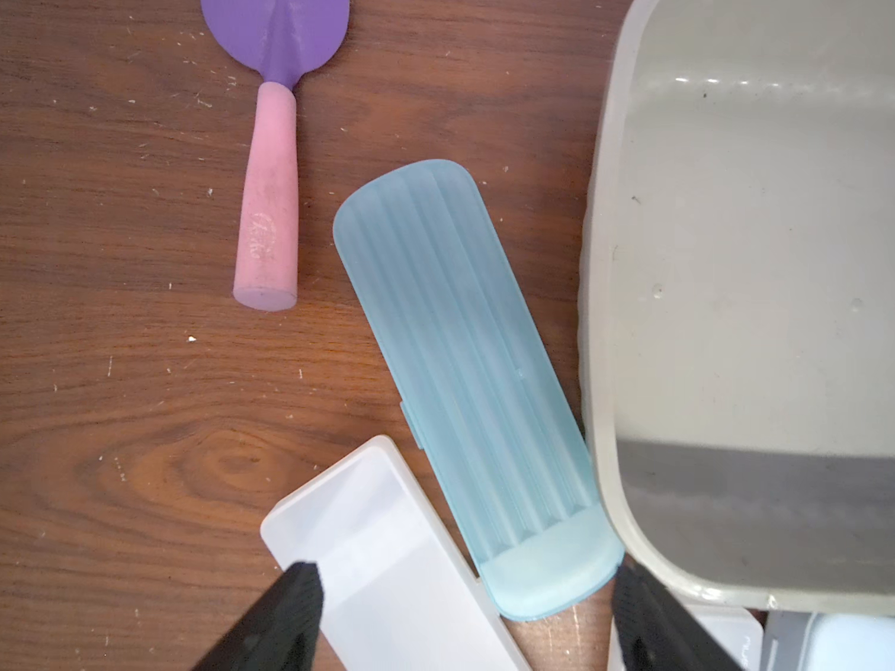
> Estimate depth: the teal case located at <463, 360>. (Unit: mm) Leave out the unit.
206
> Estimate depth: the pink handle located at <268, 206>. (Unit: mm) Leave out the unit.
184
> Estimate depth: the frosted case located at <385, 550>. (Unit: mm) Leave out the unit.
198
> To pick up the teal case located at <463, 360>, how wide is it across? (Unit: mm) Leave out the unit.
79
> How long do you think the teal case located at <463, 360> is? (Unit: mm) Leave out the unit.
227
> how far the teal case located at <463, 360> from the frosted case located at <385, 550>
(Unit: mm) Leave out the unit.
96
